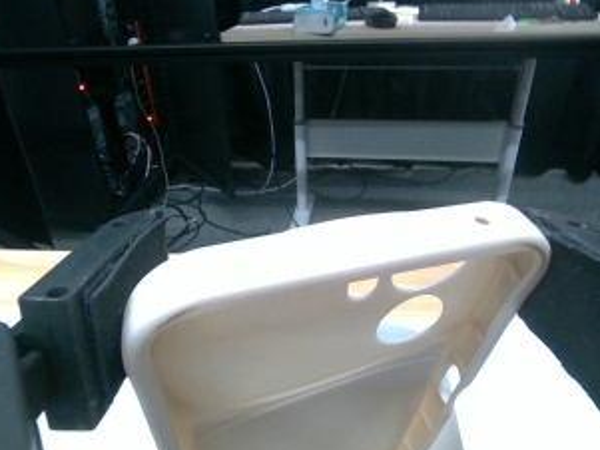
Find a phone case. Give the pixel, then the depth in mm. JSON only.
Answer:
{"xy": [301, 321], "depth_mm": 83}

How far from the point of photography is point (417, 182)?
1.982 meters

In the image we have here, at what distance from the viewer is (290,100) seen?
1.738 meters

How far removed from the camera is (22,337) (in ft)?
0.223

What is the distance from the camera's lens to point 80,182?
4.937 ft

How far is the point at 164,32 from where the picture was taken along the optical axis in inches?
68.93

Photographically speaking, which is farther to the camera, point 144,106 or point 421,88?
point 144,106

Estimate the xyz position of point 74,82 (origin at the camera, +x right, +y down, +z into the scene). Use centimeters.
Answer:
(-74.0, -46.9, 142.0)

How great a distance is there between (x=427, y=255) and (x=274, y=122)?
1.774 m

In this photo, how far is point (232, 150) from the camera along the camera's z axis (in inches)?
74.22

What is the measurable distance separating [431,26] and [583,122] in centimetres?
114.0

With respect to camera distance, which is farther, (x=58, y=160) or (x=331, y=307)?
(x=58, y=160)

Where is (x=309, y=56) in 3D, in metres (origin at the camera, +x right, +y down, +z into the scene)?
(0.022, -0.369, 0.944)

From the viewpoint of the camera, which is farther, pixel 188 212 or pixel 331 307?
pixel 188 212

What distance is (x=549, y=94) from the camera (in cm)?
179.9

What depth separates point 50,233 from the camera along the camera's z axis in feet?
5.059

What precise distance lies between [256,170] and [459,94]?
899 millimetres

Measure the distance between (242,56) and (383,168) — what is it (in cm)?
127.5
